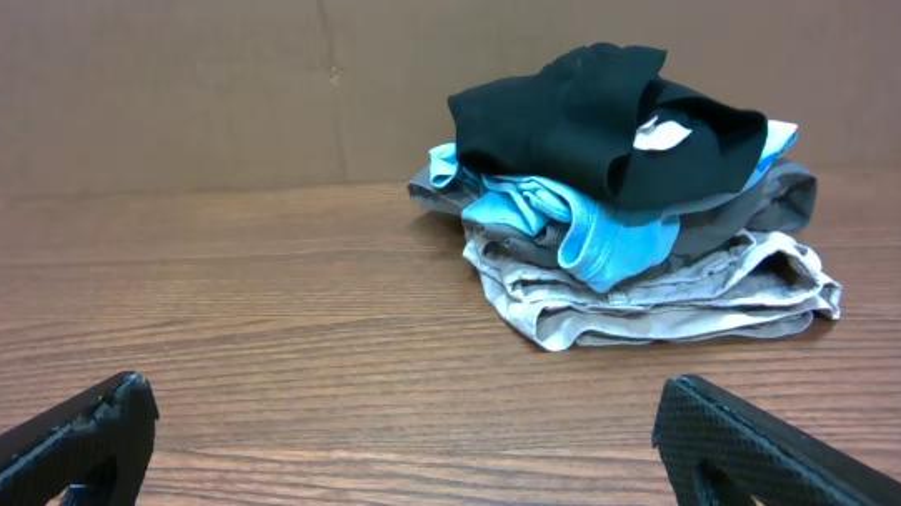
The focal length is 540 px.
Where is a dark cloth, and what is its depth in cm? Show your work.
Position in the image: (545, 124)
Endpoints: (475, 88), (758, 157)
Size in the image = √((758 − 475)² + (157 − 88)²) = 291 px
Real size ≈ 21.1 cm
Depth = focal length × real size ÷ size in the image = 540 × 21.1 ÷ 291 = 39.2 cm
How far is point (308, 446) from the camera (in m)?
0.31
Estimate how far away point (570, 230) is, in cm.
33.5
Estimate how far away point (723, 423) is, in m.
0.08
